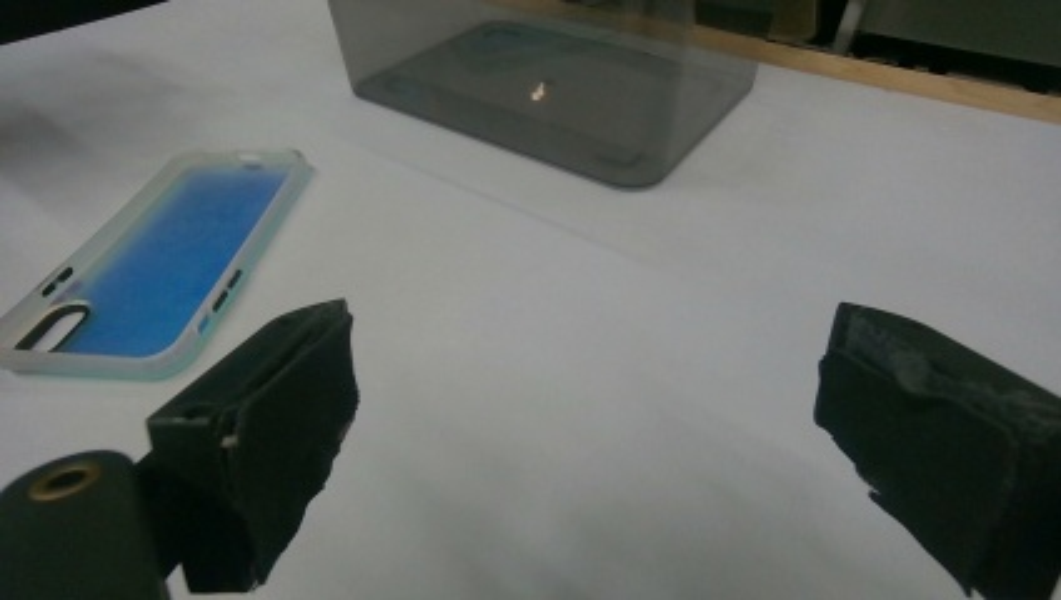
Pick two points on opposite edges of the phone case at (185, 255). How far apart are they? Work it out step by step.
Actual span ≈ 15.4 cm
Edges: (59, 373), (297, 152)
Span in pixels = √((297 - 59)² + (373 - 152)²) = 325 px
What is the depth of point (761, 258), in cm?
23.5
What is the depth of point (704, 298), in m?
0.219
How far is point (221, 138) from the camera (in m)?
0.321
